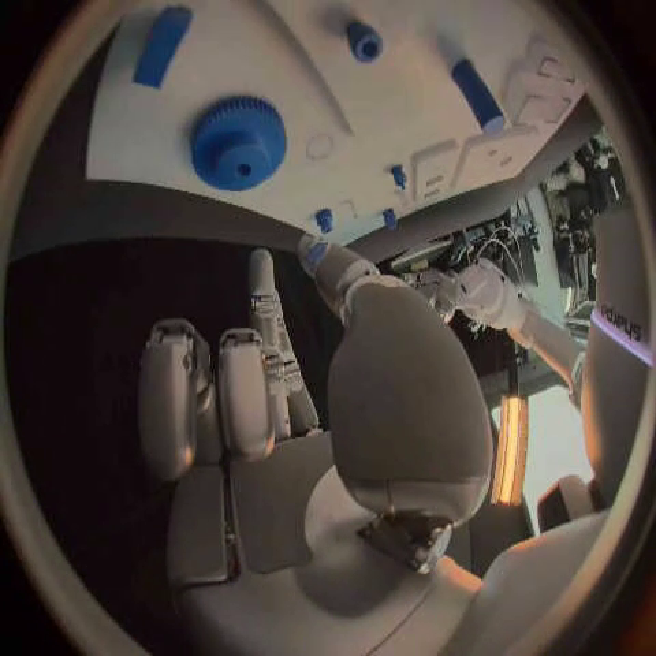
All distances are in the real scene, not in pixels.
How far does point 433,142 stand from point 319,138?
121mm

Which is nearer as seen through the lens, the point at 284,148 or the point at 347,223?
the point at 284,148

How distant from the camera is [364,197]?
0.219 metres

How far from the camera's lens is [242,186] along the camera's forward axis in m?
0.105

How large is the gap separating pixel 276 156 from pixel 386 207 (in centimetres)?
21.9

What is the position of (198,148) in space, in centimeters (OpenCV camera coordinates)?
(-7.0, -8.1, 7.1)

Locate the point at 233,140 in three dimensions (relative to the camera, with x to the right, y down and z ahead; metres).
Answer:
(-0.050, -0.083, 0.075)

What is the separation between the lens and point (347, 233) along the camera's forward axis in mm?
326

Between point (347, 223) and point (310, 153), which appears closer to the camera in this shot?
point (310, 153)

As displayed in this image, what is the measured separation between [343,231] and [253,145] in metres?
0.254

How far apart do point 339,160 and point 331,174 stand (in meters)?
0.018

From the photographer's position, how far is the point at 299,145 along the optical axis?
11.3 centimetres

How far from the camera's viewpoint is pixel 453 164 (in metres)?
0.159

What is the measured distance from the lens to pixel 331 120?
0.321ft

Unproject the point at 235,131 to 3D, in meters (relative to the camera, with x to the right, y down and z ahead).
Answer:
(-0.048, -0.087, 0.074)

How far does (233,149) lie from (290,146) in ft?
0.173

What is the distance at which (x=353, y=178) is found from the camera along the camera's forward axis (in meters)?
0.172

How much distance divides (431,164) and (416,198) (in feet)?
0.319

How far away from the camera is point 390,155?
14.5cm

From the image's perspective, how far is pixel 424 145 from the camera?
135 mm
